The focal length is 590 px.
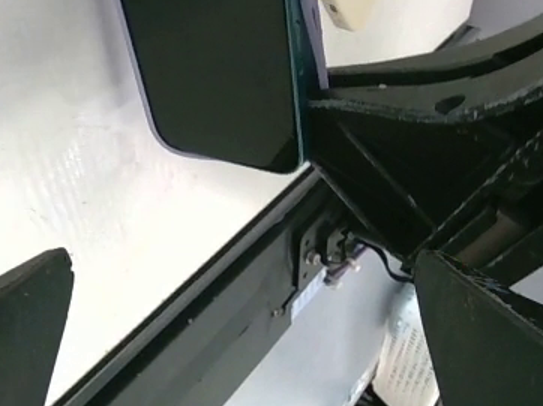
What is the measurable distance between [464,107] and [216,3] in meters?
0.085

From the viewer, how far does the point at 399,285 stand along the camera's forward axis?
880 millimetres

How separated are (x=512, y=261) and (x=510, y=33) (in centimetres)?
7.1

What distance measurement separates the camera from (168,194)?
1.009 feet

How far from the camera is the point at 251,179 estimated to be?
37.8cm

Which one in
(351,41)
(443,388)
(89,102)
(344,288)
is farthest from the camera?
(344,288)

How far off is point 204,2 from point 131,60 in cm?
5.8

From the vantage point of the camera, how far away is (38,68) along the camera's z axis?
20.7 cm

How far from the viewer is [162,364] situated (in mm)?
373

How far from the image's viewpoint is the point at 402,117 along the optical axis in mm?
181

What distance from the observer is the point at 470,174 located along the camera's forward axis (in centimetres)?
17.8

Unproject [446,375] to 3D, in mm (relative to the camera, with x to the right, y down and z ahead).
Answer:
(37, 37, 127)

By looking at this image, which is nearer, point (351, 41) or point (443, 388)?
point (443, 388)

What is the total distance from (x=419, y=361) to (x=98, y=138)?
2.689 ft

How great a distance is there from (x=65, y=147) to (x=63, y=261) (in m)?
0.106

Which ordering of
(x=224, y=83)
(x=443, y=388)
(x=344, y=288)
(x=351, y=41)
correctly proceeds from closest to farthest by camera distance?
(x=443, y=388), (x=224, y=83), (x=351, y=41), (x=344, y=288)

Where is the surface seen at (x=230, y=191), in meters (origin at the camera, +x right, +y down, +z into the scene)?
(-0.025, -0.007, 0.361)

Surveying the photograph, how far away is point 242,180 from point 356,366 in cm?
58.0

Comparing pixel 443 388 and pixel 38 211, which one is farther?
pixel 38 211

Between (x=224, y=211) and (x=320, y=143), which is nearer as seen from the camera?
(x=320, y=143)

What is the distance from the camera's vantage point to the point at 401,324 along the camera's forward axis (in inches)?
36.97

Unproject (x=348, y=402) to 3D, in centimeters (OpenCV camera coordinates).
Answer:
(12.0, 31.0, 92.4)

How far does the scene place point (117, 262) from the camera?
294 millimetres
